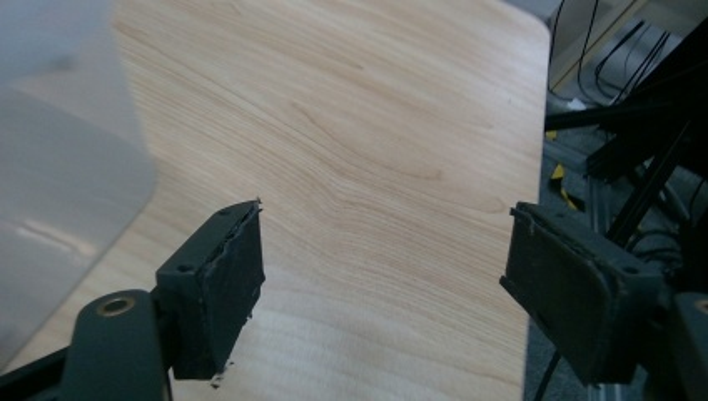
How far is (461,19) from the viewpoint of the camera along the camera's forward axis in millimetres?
314

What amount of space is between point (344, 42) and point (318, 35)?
1.9 centimetres

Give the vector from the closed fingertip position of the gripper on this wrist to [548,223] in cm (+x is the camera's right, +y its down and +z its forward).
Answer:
(3.7, -0.1, -2.7)

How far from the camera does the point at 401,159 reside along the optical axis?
0.214m

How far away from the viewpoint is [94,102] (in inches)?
7.26

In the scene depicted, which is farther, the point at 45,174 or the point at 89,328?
the point at 45,174

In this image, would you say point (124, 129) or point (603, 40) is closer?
point (124, 129)

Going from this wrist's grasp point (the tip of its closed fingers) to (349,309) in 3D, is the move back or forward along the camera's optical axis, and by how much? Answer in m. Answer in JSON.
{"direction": "forward", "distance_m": 0.049}

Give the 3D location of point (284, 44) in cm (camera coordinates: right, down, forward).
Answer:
(-4.6, -10.4, 24.2)

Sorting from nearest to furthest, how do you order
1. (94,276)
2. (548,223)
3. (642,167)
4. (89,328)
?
(89,328)
(548,223)
(94,276)
(642,167)

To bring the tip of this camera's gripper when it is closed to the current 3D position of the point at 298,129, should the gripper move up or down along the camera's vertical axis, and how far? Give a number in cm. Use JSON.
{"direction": "up", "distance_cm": 4.7}

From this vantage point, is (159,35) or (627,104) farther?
(627,104)

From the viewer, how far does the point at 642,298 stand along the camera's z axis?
64 mm

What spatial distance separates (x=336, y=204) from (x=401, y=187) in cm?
4.0

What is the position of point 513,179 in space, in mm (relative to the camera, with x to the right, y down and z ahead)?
(101, -13, 228)

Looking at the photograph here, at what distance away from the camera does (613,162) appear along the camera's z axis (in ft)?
3.658

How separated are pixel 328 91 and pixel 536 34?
22.7cm

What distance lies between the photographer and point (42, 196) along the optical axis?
154mm

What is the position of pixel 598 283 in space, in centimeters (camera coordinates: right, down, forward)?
(4.7, 1.6, 6.9)

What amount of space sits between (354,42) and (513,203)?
0.512 ft

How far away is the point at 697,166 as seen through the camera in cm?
94.5

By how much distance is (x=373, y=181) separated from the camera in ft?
0.659

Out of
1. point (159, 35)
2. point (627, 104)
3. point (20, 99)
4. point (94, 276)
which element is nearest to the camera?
point (94, 276)

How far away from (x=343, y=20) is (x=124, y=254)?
0.217 metres

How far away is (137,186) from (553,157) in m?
1.304

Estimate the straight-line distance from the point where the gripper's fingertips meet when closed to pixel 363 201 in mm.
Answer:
81

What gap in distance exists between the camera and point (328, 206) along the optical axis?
18.6cm
